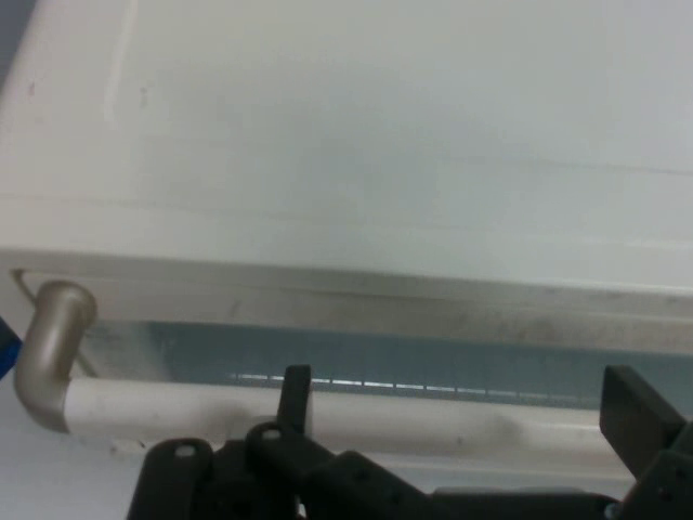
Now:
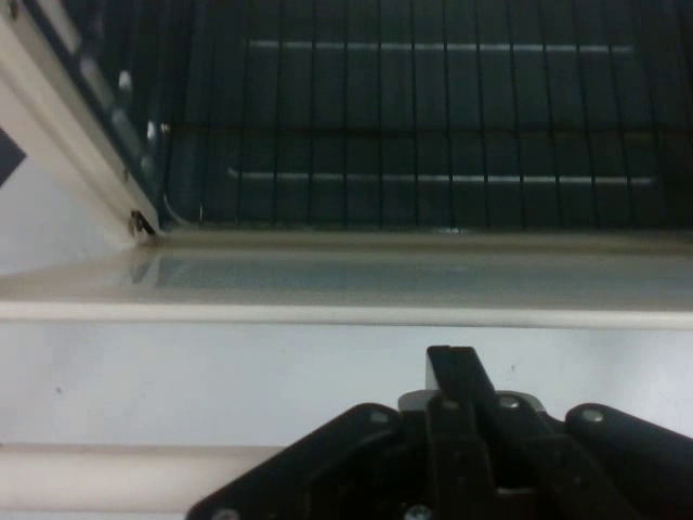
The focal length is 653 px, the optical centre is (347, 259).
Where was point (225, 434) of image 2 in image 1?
out of view
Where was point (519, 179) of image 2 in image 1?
[486, 393]
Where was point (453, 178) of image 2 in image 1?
[428, 389]
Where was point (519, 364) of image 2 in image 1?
out of view
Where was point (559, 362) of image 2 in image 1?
out of view
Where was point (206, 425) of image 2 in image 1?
out of view
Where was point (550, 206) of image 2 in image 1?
hidden
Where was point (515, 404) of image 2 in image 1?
on the gripper
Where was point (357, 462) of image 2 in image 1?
on the gripper
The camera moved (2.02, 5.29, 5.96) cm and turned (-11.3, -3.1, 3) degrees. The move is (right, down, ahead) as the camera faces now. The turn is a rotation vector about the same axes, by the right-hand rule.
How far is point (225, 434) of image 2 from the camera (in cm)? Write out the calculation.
Same point in image 1: out of view, so can't triangulate
Estimated depth ≈ 41.7 cm
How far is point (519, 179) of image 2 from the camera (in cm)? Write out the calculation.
Same point in image 1: (486, 393)
Lens distortion: small
Without the rotation = (486, 393) rotated by (11.3, 3.1, -3) degrees = (524, 255)
Shift in y = 255 − 179 = 76 px
Pixels from centre = 255 − 259 = -4 px
Depth = (focal length × move down − pixels from centre × move ahead) ÷ shift = (653 × 5.29 − (-4) × 5.96) ÷ 76 = (3454.37 − (-23.84)) ÷ 76 = 3478.21 ÷ 76 = 45.8 cm
